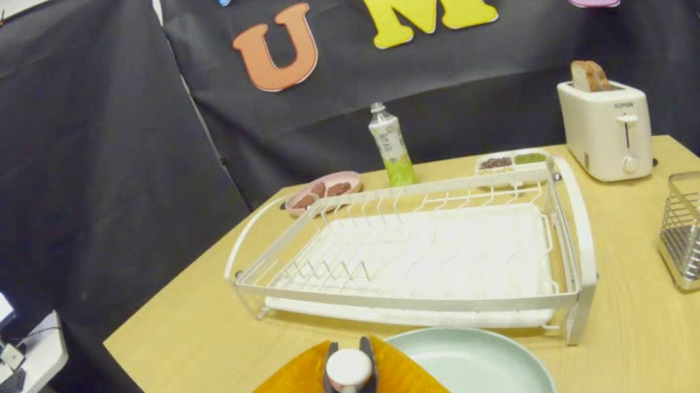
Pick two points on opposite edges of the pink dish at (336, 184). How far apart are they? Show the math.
Physical size ≈ 21.1 cm
Edges: (286, 206), (359, 175)
Size in the image = √((359 − 286)² + (206 − 175)²) = 79 px
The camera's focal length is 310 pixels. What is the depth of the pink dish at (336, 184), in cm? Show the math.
Depth = focal length × physical size / size in the image = 310 × 21.1 / 79 = 82.8 cm
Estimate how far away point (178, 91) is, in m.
0.895
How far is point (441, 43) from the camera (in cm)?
62.4
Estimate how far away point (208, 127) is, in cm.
101.9
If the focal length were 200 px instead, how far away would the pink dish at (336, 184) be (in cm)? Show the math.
Depth = focal length × physical size / size in the image = 200 × 21.1 / 79 = 53.4 cm
